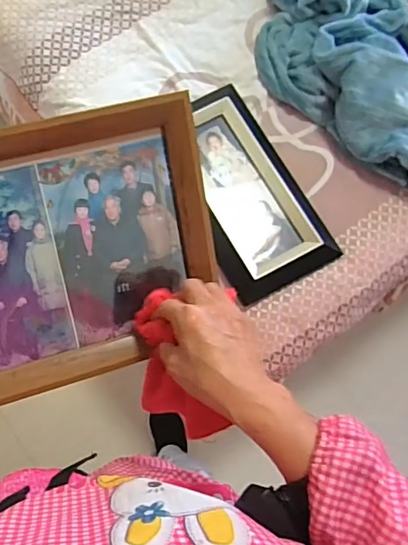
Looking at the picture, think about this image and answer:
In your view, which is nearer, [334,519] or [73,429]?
[334,519]

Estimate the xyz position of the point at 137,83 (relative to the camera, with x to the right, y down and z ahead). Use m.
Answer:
(-0.139, -0.369, 1.034)

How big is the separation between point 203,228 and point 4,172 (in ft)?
0.620

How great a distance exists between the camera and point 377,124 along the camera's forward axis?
98.9 cm

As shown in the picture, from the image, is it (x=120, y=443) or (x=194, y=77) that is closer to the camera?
(x=194, y=77)

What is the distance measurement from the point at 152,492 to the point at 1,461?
45.93 inches

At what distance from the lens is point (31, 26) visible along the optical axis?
1.040 metres

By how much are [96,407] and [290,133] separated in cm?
82.9

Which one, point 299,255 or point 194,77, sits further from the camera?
point 194,77

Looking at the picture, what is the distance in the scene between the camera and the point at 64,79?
40.06 inches

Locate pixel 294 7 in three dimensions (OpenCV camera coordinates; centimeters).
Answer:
(16.2, -50.8, 108.3)

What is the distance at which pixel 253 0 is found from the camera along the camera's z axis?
1127 mm

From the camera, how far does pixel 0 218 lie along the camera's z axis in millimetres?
430

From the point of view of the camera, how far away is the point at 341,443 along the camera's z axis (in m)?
0.385

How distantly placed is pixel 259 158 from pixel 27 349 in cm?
67.4

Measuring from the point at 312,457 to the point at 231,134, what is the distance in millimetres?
753

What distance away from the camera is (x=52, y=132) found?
1.398 ft

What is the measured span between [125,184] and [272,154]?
0.604m

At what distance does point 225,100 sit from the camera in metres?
1.037

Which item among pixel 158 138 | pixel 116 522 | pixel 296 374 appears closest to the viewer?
pixel 116 522

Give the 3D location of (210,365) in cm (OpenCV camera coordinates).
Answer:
(0.2, 7.4, 40.3)

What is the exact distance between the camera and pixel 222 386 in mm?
397

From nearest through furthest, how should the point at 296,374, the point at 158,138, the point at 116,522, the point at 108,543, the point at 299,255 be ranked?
the point at 108,543, the point at 116,522, the point at 158,138, the point at 299,255, the point at 296,374
